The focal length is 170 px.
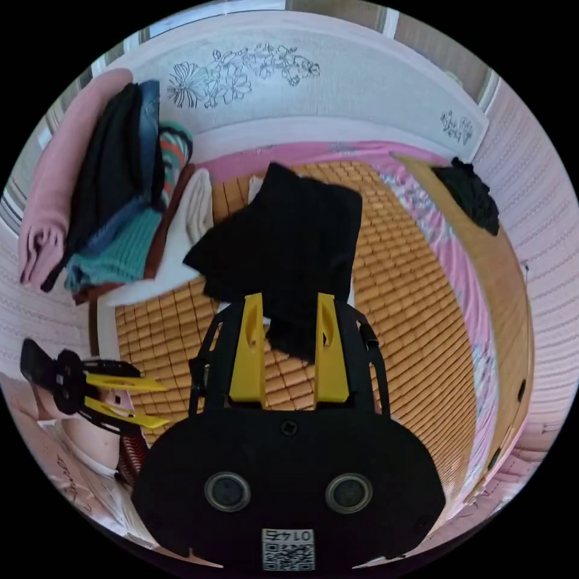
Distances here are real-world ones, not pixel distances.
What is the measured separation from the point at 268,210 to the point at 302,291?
0.211 meters

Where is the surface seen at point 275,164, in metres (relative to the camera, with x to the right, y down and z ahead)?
(-0.046, -0.390, 0.418)

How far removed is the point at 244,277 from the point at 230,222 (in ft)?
0.484

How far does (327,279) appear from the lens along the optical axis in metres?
0.334

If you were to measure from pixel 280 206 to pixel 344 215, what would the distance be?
161mm

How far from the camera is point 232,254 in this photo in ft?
1.089

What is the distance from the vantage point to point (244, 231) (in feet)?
1.140

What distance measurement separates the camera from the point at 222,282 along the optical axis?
32.3 centimetres

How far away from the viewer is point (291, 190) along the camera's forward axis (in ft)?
1.284

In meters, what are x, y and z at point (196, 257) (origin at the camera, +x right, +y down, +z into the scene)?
(-0.192, -0.077, 0.310)

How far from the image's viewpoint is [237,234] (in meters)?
0.345

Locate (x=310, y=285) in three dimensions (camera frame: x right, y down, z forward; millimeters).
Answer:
(38, -19, 326)

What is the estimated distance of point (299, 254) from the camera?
1.128 ft

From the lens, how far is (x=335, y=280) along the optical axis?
336mm

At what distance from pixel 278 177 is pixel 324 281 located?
32.5 centimetres

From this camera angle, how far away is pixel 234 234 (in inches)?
13.55
